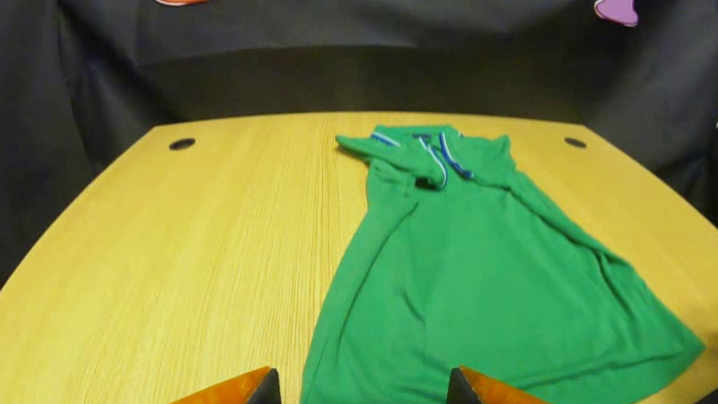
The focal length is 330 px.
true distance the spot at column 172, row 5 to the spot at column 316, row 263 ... 65.2 cm
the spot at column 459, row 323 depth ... 25.6 cm
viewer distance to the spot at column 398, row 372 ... 21.8 cm
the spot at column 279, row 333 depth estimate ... 24.8 cm
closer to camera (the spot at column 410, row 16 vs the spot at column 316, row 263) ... the spot at column 316, row 263
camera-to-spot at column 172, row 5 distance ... 45.2 cm
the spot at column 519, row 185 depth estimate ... 42.8 cm
